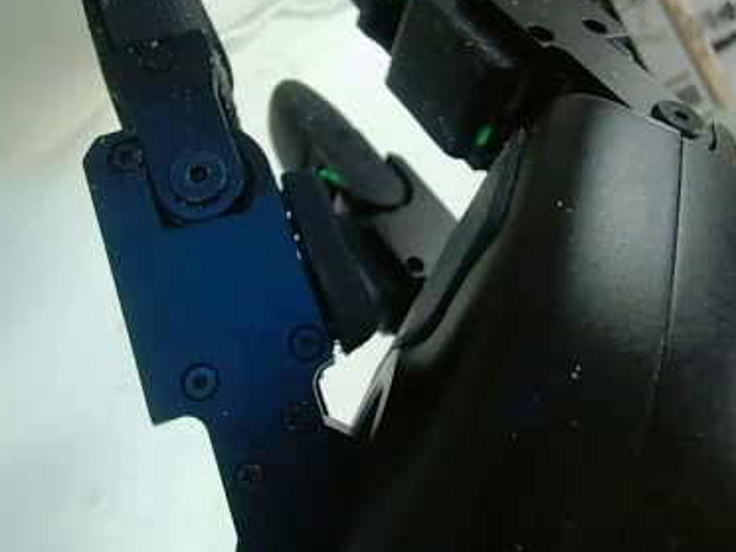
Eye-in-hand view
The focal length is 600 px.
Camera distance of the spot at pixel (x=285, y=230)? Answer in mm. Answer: 75 millimeters
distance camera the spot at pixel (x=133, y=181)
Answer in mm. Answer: 74 millimeters
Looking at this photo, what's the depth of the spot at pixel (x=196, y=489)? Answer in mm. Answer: 240 millimeters
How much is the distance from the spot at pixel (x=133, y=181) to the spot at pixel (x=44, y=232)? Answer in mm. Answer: 178 millimeters
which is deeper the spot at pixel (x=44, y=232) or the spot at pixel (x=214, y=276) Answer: The spot at pixel (x=44, y=232)
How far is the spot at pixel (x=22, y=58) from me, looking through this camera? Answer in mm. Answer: 163 millimeters
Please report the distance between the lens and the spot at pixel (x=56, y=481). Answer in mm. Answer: 202 millimeters
